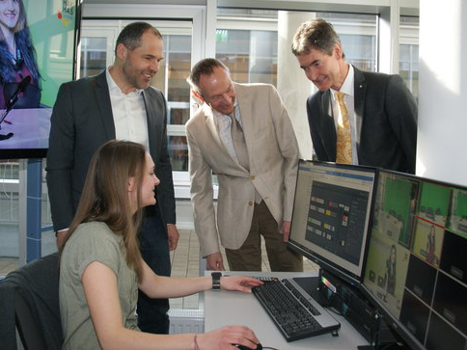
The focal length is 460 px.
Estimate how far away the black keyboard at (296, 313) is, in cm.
133.4
